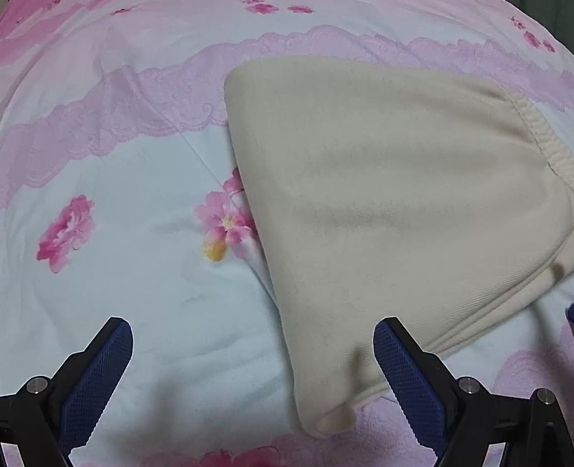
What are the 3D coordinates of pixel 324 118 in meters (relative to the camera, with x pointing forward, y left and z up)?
(0.200, -0.026, 0.077)

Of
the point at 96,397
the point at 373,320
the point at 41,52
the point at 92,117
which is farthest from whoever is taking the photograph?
the point at 41,52

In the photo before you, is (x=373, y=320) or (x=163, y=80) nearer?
(x=373, y=320)

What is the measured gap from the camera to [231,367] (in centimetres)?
17.9

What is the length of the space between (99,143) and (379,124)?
9.93 inches

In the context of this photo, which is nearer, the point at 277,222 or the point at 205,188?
the point at 277,222

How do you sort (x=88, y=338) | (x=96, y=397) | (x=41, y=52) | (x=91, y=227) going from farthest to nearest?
(x=41, y=52) > (x=91, y=227) > (x=88, y=338) > (x=96, y=397)

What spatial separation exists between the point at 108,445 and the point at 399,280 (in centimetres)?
21.2

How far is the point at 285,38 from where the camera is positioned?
0.310 m

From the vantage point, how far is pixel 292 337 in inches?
6.31

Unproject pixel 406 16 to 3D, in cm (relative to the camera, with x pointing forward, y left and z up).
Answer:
(37.3, -19.5, 33.1)

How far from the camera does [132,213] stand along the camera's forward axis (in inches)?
8.63

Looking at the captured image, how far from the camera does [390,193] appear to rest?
0.178 metres

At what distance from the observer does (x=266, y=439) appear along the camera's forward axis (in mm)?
161

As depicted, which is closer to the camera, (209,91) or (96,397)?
(96,397)

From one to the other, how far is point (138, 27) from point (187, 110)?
0.232 m

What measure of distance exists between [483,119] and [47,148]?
1.407 feet

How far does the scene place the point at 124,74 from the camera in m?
0.297

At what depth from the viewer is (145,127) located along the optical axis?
0.262 meters

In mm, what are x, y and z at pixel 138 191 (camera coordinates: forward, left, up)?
(229, 118, 34)

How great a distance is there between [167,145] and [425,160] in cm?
20.7

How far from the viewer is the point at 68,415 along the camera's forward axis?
0.055 m

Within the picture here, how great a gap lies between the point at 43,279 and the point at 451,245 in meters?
0.295
